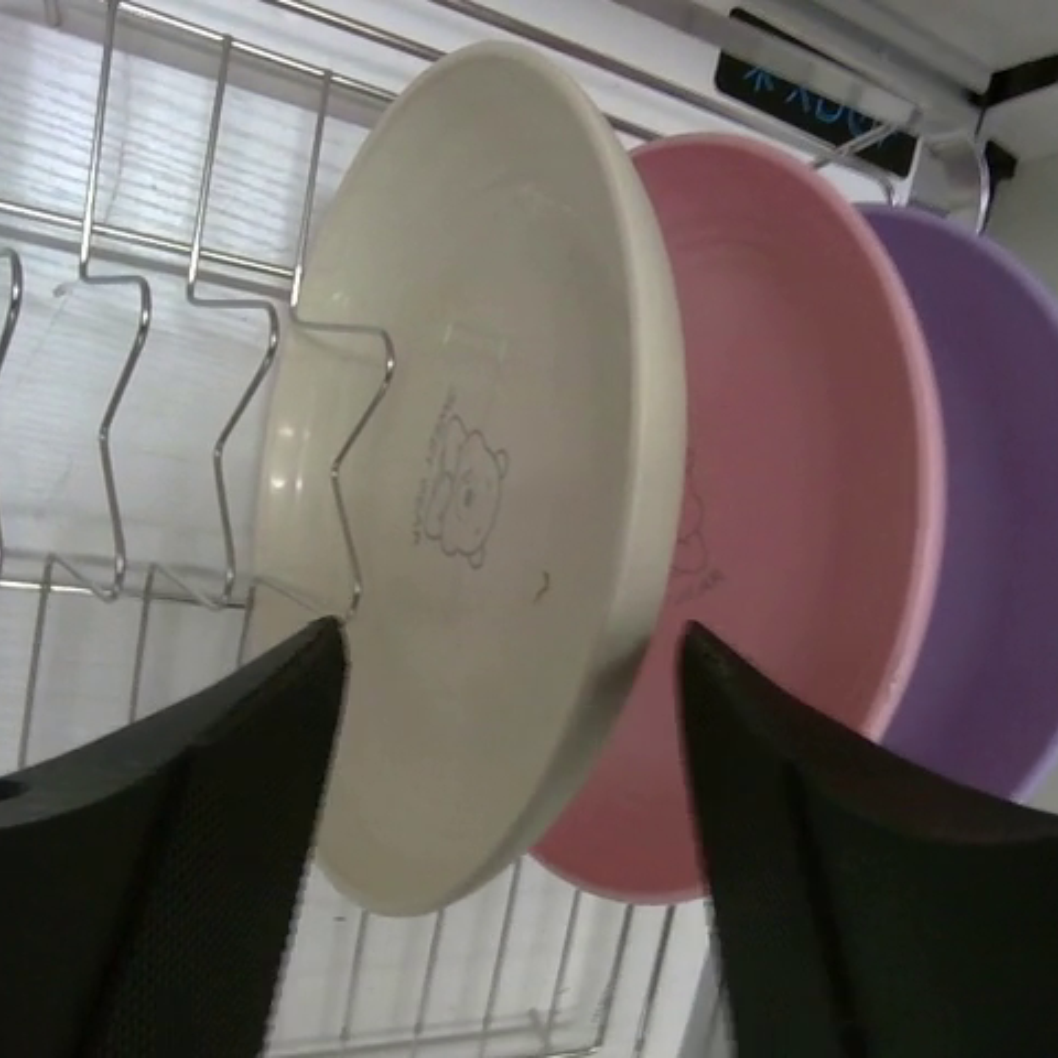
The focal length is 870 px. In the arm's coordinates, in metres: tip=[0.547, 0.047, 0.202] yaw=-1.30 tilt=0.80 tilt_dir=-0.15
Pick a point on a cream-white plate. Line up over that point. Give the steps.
Cream-white plate: pixel (512, 474)
Going straight down, the gripper lands at: (383, 545)
Error right in the picture ≈ 0.020 m
Error up in the picture ≈ 0.023 m
Picture right, in the arm's axes = (cos(yaw), sin(yaw)) = (cos(-1.30), sin(-1.30)) = (0.267, -0.964)
Picture up, in the arm's axes = (-sin(yaw), cos(yaw)) = (0.964, 0.267)
Move = error right × picture right + error up × picture up = 0.020 × (0.267, -0.964) + 0.023 × (0.964, 0.267) = (0.028, -0.013) m
New position = tip + move = (0.547, 0.047) + (0.028, -0.013) = (0.575, 0.034) m
Distance to move = √(0.028² + (-0.013)²) = 0.031 m
Lined up already (within 0.02 m)? 0.031 ≥ 0.02, so no
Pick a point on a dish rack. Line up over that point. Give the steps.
Dish rack: pixel (100, 177)
Going straight down, the gripper lands at: (383, 545)
Error right in the picture ≈ -0.070 m
Error up in the picture ≈ 0.107 m
Picture right, in the arm's axes = (cos(yaw), sin(yaw)) = (cos(-1.30), sin(-1.30)) = (0.267, -0.964)
Picture up, in the arm's axes = (-sin(yaw), cos(yaw)) = (0.964, 0.267)
Move = error right × picture right + error up × picture up = -0.070 × (0.267, -0.964) + 0.107 × (0.964, 0.267) = (0.084, 0.096) m
New position = tip + move = (0.547, 0.047) + (0.084, 0.096) = (0.631, 0.143) m
Distance to move = √(0.084² + 0.096²) = 0.128 m
Lined up already (within 0.02 m)? 0.128 ≥ 0.02, so no
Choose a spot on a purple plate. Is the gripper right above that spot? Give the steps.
Purple plate: pixel (1017, 644)
Going straight down, the gripper lands at: (383, 545)
Error right in the picture ≈ 0.126 m
Error up in the picture ≈ -0.014 m
Picture right, in the arm's axes = (cos(yaw), sin(yaw)) = (cos(-1.30), sin(-1.30)) = (0.267, -0.964)
Picture up, in the arm's axes = (-sin(yaw), cos(yaw)) = (0.964, 0.267)
Move = error right × picture right + error up × picture up = 0.126 × (0.267, -0.964) + (-0.014) × (0.964, 0.267) = (0.020, -0.125) m
New position = tip + move = (0.547, 0.047) + (0.020, -0.125) = (0.567, -0.078) m
Distance to move = √(0.020² + (-0.125)²) = 0.127 m
Lined up (within 0.02 m)? 0.127 ≥ 0.02, so no
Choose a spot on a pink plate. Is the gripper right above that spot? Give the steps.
Pink plate: pixel (805, 556)
Going straight down, the gripper lands at: (383, 545)
Error right in the picture ≈ 0.079 m
Error up in the picture ≈ 0.006 m
Picture right, in the arm's axes = (cos(yaw), sin(yaw)) = (cos(-1.30), sin(-1.30)) = (0.267, -0.964)
Picture up, in the arm's axes = (-sin(yaw), cos(yaw)) = (0.964, 0.267)
Move = error right × picture right + error up × picture up = 0.079 × (0.267, -0.964) + 0.006 × (0.964, 0.267) = (0.027, -0.075) m
New position = tip + move = (0.547, 0.047) + (0.027, -0.075) = (0.574, -0.028) m
Distance to move = √(0.027² + (-0.075)²) = 0.080 m
Lined up (within 0.02 m)? 0.080 ≥ 0.02, so no
